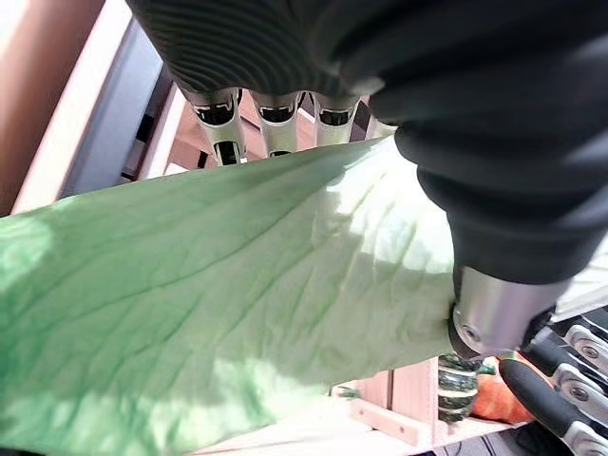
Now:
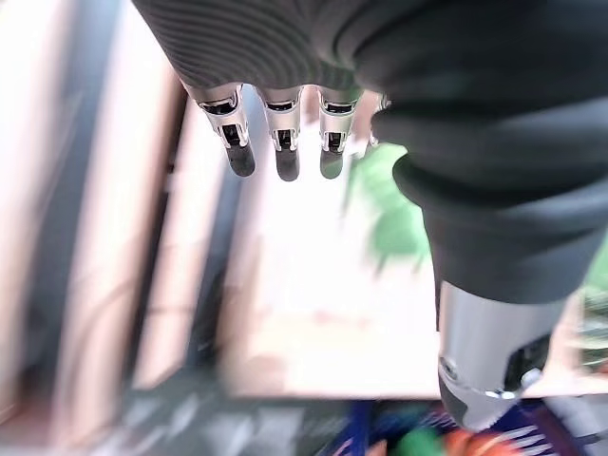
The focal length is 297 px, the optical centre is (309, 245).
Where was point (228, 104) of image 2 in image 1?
on the gripper
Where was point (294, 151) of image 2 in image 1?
moved
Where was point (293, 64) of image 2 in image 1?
on the gripper
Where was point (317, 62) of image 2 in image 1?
on the gripper
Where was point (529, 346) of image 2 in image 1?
on the gripper
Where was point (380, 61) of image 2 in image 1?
on the gripper
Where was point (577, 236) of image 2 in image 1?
on the gripper
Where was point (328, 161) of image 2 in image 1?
moved
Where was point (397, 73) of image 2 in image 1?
on the gripper
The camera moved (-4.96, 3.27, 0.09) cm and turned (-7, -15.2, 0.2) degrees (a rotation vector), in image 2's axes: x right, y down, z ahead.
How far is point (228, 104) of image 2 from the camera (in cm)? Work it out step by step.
In image 1: it moves with the camera, so can't triangulate
Depth by eye ~ 12.1 cm
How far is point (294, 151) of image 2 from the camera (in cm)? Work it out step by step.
In image 1: it moved, so can't triangulate
Depth by eye ~ 16.1 cm
